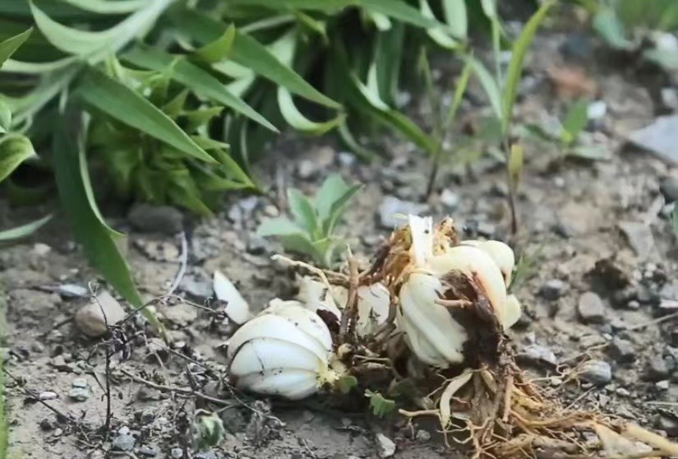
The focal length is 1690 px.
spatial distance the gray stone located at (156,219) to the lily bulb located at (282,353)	159 mm
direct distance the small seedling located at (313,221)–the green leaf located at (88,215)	113 mm
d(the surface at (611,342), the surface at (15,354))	284 mm
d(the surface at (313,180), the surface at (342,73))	66 mm
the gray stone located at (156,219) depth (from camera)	884 mm
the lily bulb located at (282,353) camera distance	755 mm
